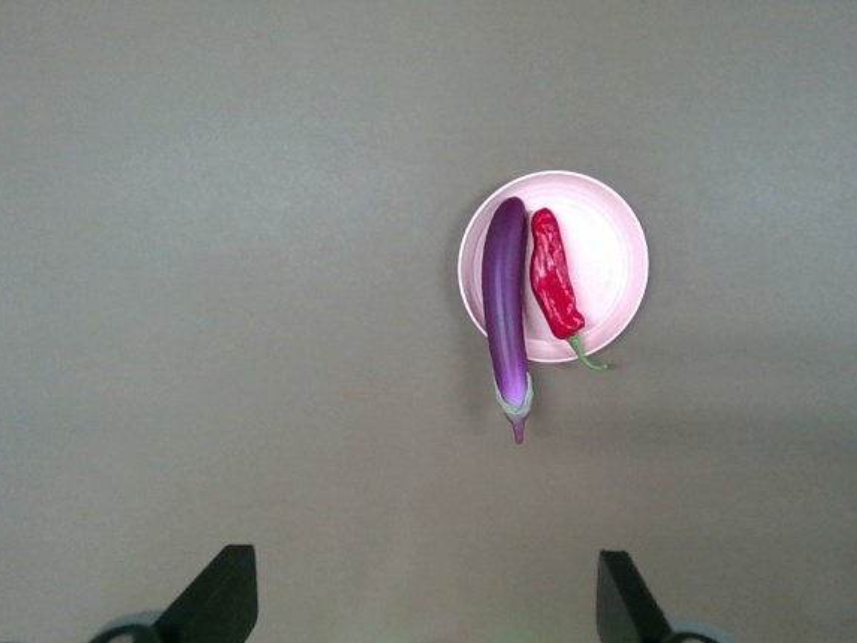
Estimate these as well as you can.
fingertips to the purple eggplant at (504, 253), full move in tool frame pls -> right by 5.0 centimeters; up by 13.6 centimeters; forward by 42.1 centimeters
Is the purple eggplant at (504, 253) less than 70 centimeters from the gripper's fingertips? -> yes
